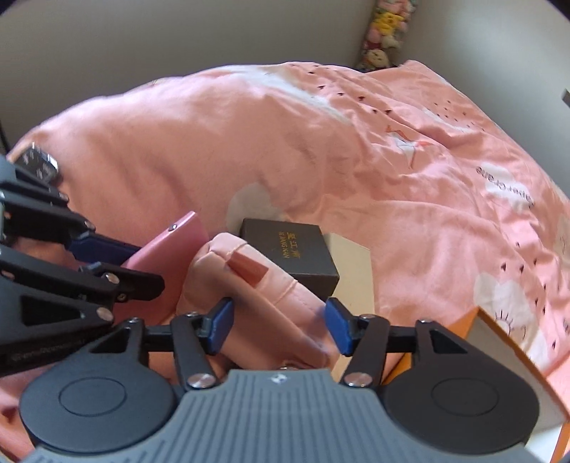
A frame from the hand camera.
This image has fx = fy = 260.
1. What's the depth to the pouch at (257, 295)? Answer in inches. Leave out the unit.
5.4
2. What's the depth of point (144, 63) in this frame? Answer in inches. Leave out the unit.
34.4
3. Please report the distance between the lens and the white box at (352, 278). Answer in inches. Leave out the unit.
9.6
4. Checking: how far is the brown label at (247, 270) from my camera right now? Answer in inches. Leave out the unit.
5.5
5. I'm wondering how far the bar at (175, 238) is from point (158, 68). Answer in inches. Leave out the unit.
47.5
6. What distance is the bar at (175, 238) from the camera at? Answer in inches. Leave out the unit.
6.0
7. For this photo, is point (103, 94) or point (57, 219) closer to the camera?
point (57, 219)
